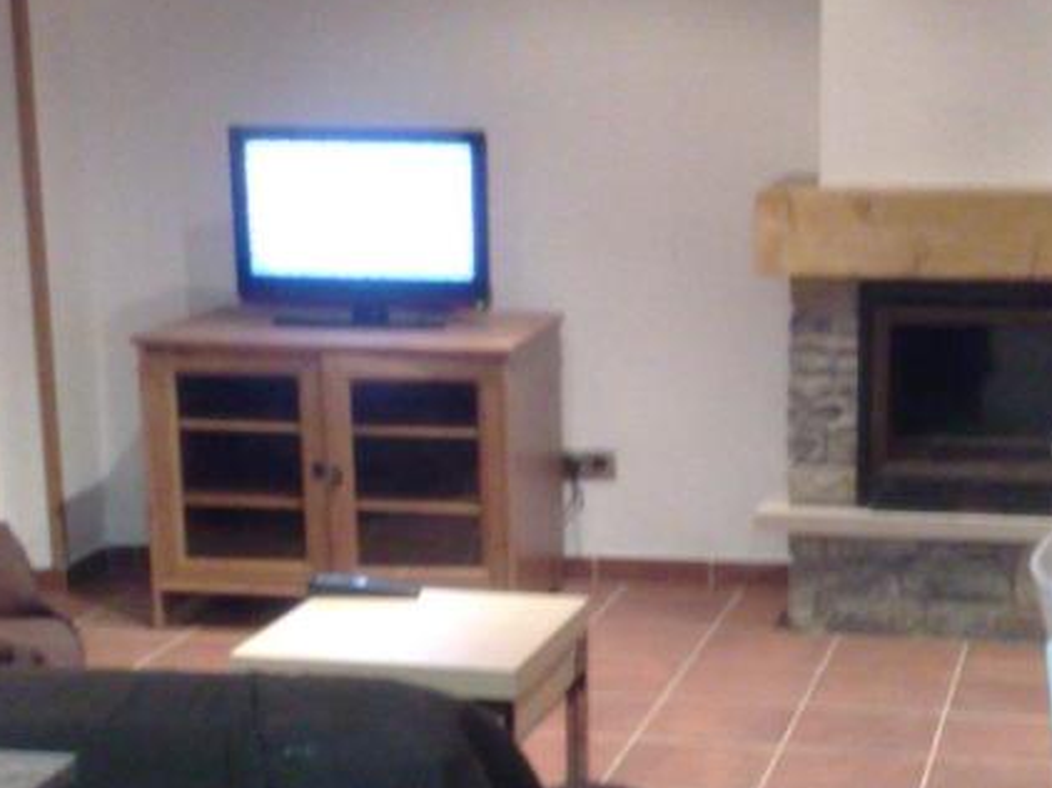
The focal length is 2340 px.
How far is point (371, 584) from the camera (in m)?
4.422
